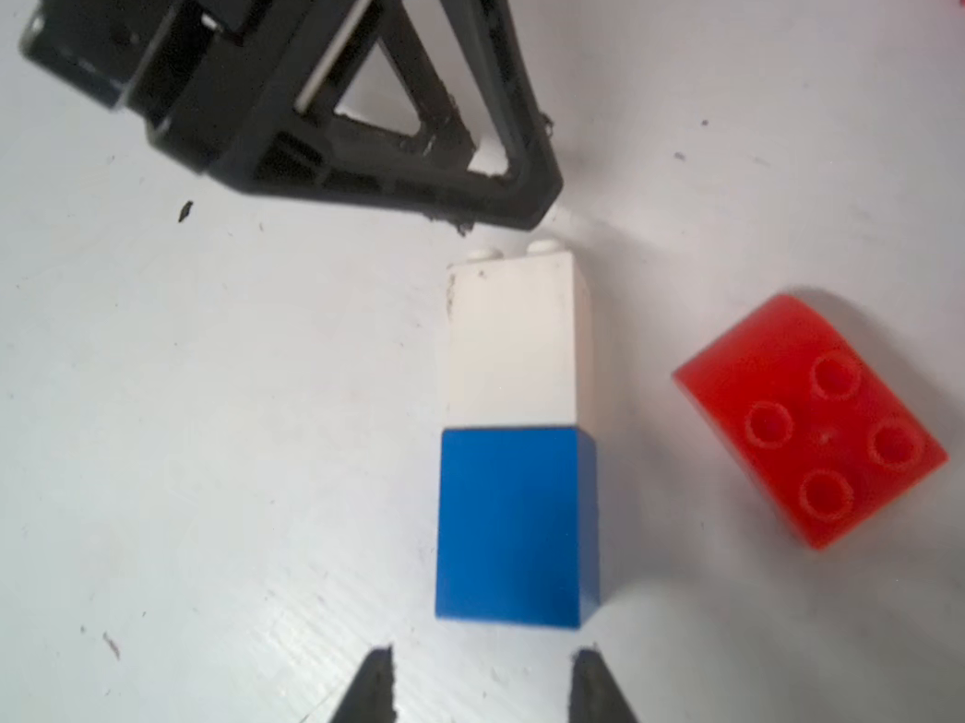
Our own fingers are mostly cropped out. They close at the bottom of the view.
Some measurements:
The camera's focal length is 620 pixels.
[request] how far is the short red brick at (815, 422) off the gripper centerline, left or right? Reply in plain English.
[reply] Should be 72 millimetres to the right.
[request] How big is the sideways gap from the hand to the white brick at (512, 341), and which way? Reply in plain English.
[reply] 10 millimetres to the right or so.
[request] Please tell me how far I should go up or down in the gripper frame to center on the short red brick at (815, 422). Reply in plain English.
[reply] Approximately 13 millimetres up.
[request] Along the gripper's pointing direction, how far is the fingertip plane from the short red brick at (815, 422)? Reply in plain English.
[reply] 47 millimetres.
